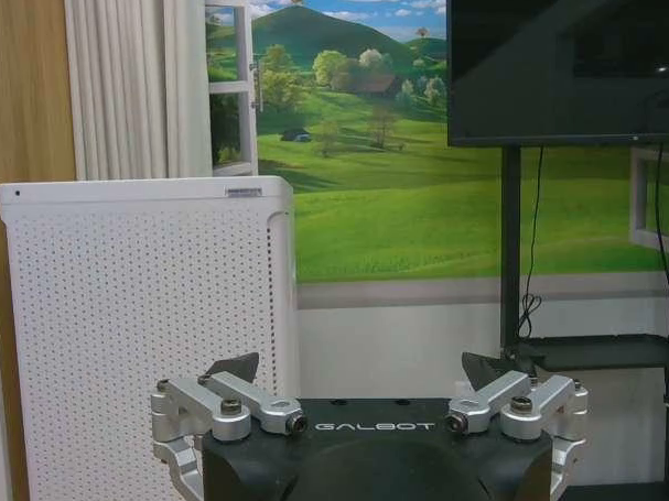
**I want to know how far the spot at [436, 272] is from the camera. In cm, please.**
138.5 cm

**I want to know how far the spot at [604, 66] is from the camera. In cm, please.**
108.8 cm

**I want to know how far the spot at [505, 349] is from the camera. In cm, please.**
123.0 cm

**I want to know how far the spot at [132, 264] is from the camera. In cm, please.**
86.1 cm

**I want to know how far the spot at [129, 448] is from the camera. In cm, please.**
88.6 cm

**I want to know how far the spot at [550, 284] is from the camera. In cm, please.**
137.9 cm

